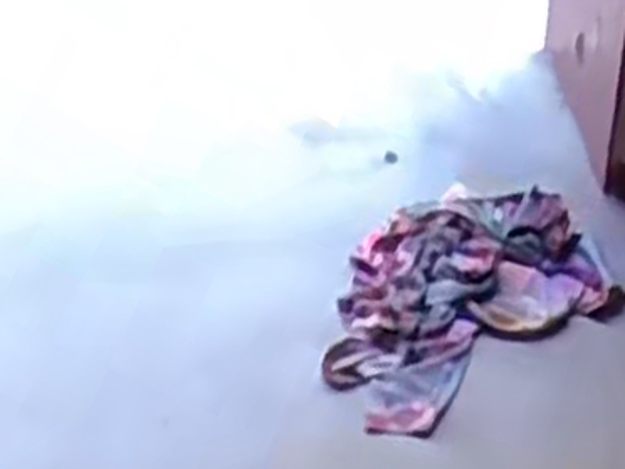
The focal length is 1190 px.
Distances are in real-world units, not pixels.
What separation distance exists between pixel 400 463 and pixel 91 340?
37.1 cm

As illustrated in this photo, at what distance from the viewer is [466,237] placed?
154.9 centimetres

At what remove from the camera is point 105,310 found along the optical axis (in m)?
1.38

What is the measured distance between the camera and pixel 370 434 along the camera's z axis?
1.33 metres

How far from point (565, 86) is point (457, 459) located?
3.213 feet

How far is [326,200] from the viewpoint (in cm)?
201.2

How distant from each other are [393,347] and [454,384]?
8.8 cm

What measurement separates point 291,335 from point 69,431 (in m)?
0.28

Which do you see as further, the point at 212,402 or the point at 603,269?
the point at 603,269

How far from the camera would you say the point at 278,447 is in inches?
51.68

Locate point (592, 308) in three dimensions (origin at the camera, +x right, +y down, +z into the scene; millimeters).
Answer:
(365, 96, 1522)

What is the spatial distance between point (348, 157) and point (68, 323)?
0.64 metres

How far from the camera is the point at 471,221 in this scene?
5.129 ft

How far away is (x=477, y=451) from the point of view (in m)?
1.33

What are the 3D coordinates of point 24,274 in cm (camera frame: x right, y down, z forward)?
(-32.4, 4.7, 139.9)

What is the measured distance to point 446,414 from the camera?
135.7 centimetres

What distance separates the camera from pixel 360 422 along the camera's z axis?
134.5cm

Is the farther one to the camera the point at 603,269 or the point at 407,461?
the point at 603,269

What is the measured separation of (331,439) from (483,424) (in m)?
0.18

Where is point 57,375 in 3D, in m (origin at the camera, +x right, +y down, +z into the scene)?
(-0.280, 0.158, 1.354)

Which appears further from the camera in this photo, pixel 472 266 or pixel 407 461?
pixel 472 266
